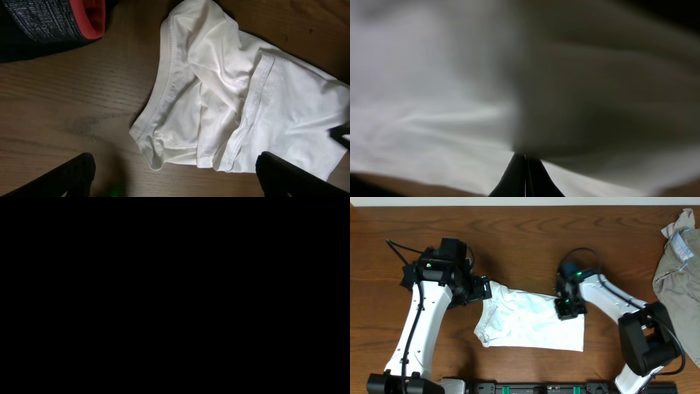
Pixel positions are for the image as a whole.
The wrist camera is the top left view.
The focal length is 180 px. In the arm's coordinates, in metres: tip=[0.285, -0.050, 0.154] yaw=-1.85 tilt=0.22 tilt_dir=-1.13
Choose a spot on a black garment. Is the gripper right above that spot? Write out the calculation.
Black garment: pixel (50, 22)
Spot straight below the gripper: (156, 87)
Gap right in the picture ≈ -0.074 m
Gap up in the picture ≈ 0.073 m
Picture right, in the arm's axes = (cos(yaw), sin(yaw)) = (cos(-1.85), sin(-1.85)) = (-0.276, -0.961)
Picture up, in the arm's axes = (-sin(yaw), cos(yaw)) = (0.961, -0.276)
Move = gap right × picture right + gap up × picture up = -0.074 × (-0.276, -0.961) + 0.073 × (0.961, -0.276) = (0.091, 0.051) m
New position = tip + move = (0.285, -0.050) + (0.091, 0.051) = (0.376, 0.001) m
Distance to move = √(0.091² + 0.051²) = 0.104 m
Lined up (within 0.02 m)? 0.104 ≥ 0.02, so no
